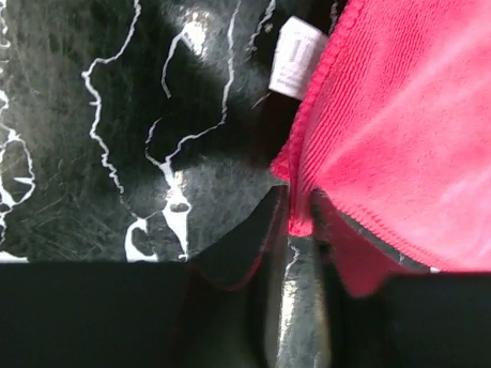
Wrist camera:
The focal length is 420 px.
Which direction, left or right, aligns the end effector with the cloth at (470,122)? The cloth is positioned to the gripper's right.
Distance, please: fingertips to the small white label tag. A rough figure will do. The distance from the fingertips to the small white label tag is 2 in.
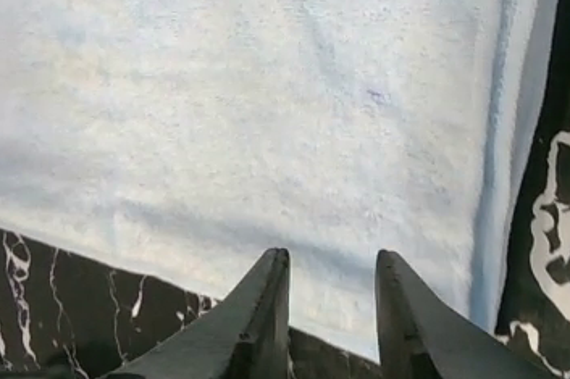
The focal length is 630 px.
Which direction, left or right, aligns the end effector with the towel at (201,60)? The towel is positioned to the gripper's left.
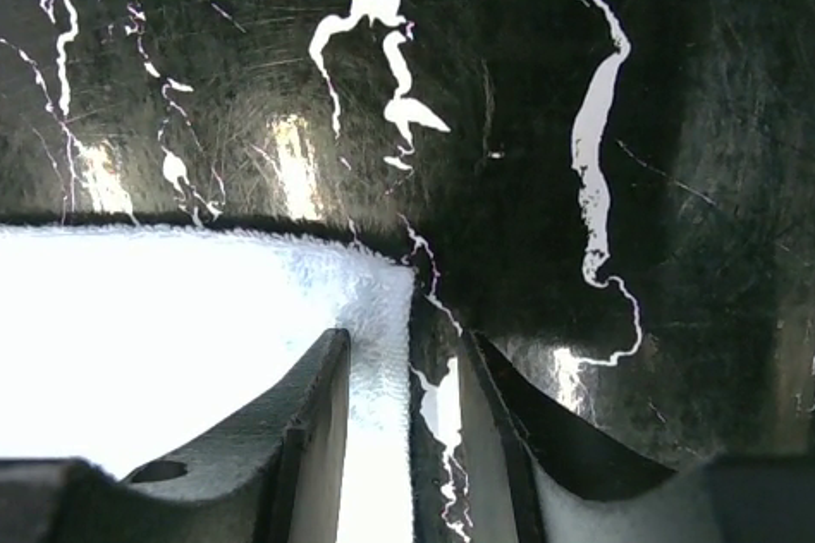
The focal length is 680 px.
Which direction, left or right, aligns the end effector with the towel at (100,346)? The towel is positioned to the gripper's left.
